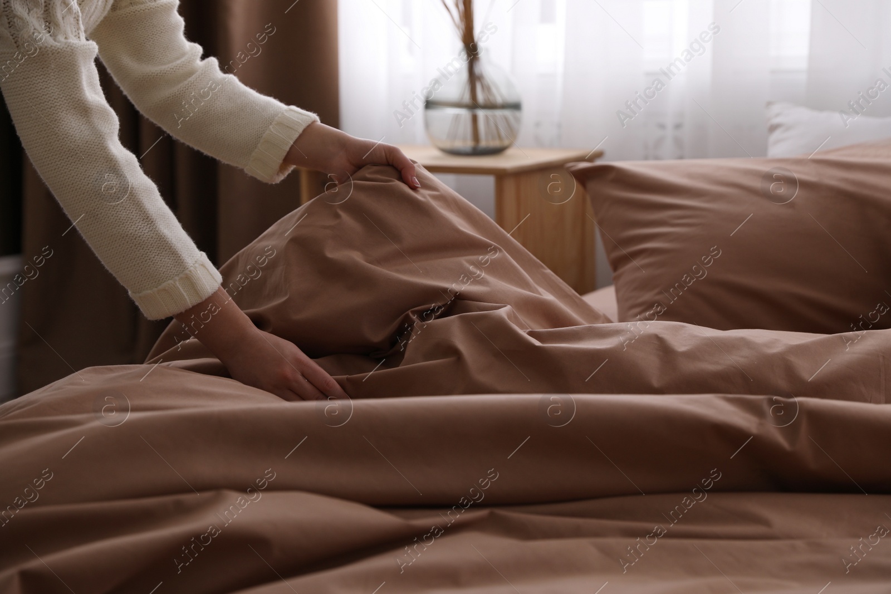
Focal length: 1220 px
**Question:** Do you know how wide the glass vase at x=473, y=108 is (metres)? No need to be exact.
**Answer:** Roughly 0.2 meters.

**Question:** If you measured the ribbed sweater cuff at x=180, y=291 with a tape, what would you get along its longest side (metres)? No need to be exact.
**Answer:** Roughly 0.1 meters.

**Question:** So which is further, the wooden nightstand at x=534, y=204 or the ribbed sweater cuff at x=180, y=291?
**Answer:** The wooden nightstand.

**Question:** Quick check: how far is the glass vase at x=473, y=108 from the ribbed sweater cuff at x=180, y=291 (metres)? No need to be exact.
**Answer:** Roughly 1.0 meters.

